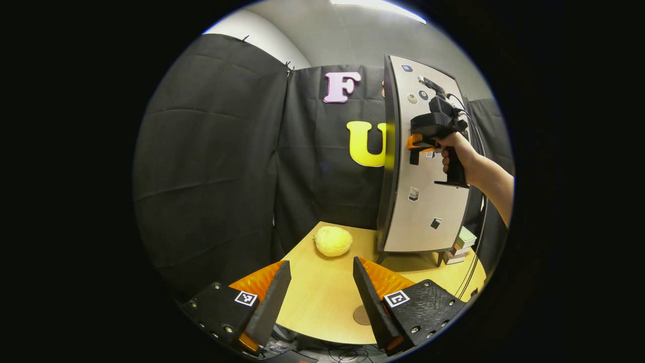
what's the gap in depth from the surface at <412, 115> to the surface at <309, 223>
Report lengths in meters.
0.830 metres more distance.

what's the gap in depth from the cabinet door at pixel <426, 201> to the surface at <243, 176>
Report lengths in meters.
0.551 metres more distance.

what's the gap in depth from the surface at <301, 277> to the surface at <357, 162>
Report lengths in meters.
0.489 metres more distance.

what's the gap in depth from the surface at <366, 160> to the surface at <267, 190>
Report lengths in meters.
0.273 metres more distance.

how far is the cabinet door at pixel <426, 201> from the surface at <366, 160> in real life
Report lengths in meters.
0.560 metres or so.

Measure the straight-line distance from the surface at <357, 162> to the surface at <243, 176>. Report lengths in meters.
Looks like 0.771 metres.

